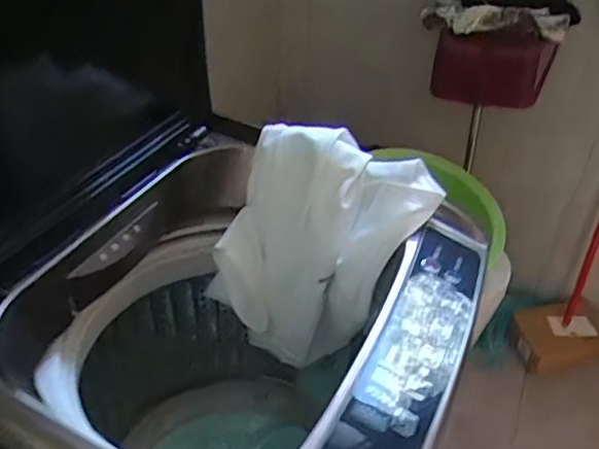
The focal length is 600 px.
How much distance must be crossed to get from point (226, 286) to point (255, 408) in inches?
13.32

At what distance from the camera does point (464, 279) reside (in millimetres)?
743

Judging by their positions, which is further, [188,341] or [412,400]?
[188,341]

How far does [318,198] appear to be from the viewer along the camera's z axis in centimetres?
81.1

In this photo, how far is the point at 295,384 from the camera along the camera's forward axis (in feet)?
3.76

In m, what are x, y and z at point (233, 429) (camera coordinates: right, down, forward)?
(-0.123, 0.381, 1.110)

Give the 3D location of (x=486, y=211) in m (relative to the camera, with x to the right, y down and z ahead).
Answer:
(0.448, -0.031, 1.433)

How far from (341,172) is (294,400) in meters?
0.53

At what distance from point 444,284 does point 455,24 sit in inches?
40.42

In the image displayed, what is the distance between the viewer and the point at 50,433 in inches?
18.99

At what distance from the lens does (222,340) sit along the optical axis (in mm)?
1082

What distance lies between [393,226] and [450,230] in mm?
76

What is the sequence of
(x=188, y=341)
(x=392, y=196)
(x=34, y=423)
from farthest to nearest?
(x=188, y=341) > (x=392, y=196) > (x=34, y=423)

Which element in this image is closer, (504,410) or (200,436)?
(200,436)

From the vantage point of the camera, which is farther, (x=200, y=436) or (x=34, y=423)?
(x=200, y=436)

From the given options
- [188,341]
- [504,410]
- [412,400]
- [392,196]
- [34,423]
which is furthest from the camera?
[504,410]

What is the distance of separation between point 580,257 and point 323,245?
4.367 ft

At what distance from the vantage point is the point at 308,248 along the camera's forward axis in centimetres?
82.7

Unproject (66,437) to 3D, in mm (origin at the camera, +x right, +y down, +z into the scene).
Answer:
(-187, 171, 480)

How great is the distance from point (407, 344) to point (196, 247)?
16.25 inches

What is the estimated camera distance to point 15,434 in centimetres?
47.8

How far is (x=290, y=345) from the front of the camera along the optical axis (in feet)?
3.00

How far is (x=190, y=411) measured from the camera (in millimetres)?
1072
